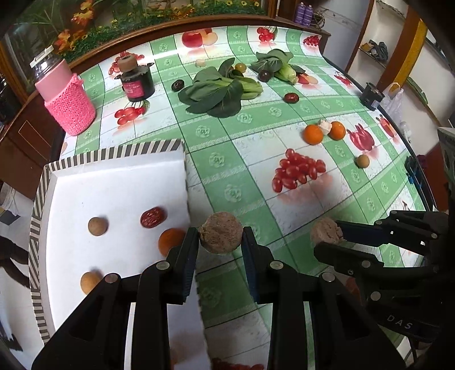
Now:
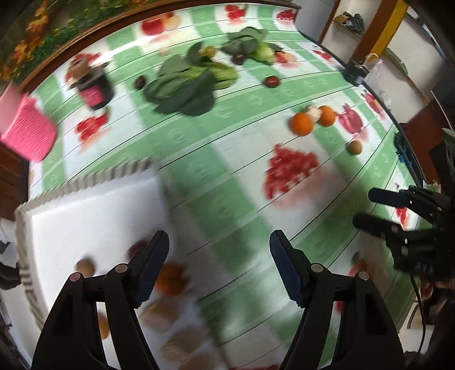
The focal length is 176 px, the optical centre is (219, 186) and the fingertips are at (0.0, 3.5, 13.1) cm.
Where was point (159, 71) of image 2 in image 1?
[194, 78]
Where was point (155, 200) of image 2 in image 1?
[176, 178]
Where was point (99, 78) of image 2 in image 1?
[143, 75]
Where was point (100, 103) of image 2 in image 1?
[140, 97]
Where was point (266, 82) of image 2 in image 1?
[286, 98]
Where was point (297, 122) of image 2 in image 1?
[307, 132]
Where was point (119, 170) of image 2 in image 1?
[150, 146]
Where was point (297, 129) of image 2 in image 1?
[307, 138]
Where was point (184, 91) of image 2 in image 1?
[213, 97]
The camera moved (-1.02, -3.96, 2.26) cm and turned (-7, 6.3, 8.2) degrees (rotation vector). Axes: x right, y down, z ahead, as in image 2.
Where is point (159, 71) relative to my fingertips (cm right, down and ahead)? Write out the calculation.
Same point in image 1: (194, 78)
Lens distortion: too large to triangulate
Depth ≈ 21.2 cm
Right of the camera ≈ -9.0 cm
Down from the camera ≈ -17.3 cm
Offset = (right, down, depth) - fingertips = (-9.0, -17.3, 21.2) - (0.0, 3.5, 13.1) = (-9.0, -20.8, 8.1) cm
Between the fingers? no
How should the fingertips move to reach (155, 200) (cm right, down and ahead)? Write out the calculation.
Same point in image 1: (176, 178)
Lens distortion: small
With the camera's turn undone = (176, 178) rotated by (7, -6.3, -8.2) degrees = (152, 164)
Parallax in y = 164 - 200 = -36 px
Pixels from centre = 164 - 186 = -22 px
Depth = (focal length * move down - pixels from centre * move ahead) / parallax = (176 * (-3.96) - (-22) * 2.26) / (-36) = (-696.96 - (-49.72)) / (-36) = -647.24 / (-36) = 18.0 cm
Right of the camera ≈ -6.8 cm
Down from the camera ≈ 1.5 cm
Offset = (right, down, depth) - fingertips = (-6.8, 1.5, 18.0) - (0.0, 3.5, 13.1) = (-6.8, -2.0, 4.9) cm
Between the fingers? no
